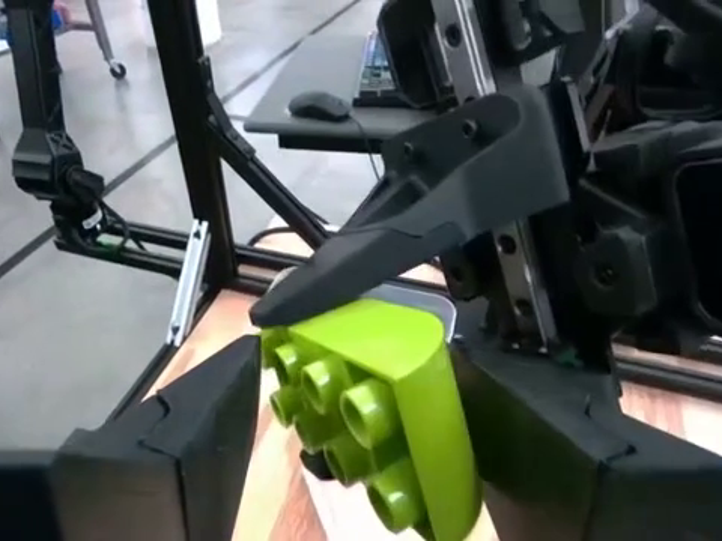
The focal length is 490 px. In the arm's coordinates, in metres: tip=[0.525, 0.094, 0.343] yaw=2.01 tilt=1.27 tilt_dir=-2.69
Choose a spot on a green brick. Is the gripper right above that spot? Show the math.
Green brick: pixel (367, 397)
Where the gripper would land: (358, 356)
Gap right in the picture ≈ -0.001 m
Gap up in the picture ≈ -0.025 m
Picture right, in the arm's axes = (cos(yaw), sin(yaw)) = (cos(2.01), sin(2.01)) = (-0.425, 0.905)
Picture up, in the arm's axes = (-sin(yaw), cos(yaw)) = (-0.905, -0.425)
Move = gap right × picture right + gap up × picture up = -0.001 × (-0.425, 0.905) + (-0.025) × (-0.905, -0.425) = (0.023, 0.010) m
Target = tip + move = (0.525, 0.094) + (0.023, 0.010) = (0.548, 0.104) m
Length of the move = √(0.023² + 0.010²) = 0.025 m
Lined up (within 0.02 m)? 0.025 ≥ 0.02, so no
